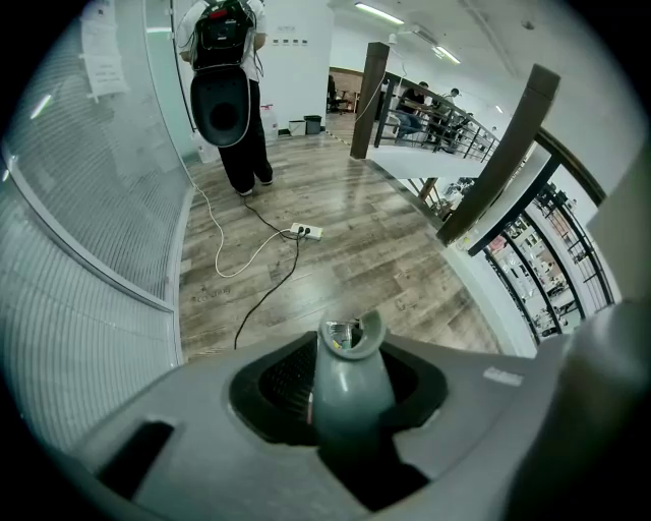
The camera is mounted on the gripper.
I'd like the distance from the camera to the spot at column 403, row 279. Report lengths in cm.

88.2 centimetres

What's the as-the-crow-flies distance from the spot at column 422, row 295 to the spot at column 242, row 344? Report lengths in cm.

101.9 centimetres

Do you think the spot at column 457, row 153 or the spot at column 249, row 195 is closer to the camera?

the spot at column 249, row 195

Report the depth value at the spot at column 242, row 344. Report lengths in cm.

63.0 centimetres

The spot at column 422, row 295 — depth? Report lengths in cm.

83.0 centimetres

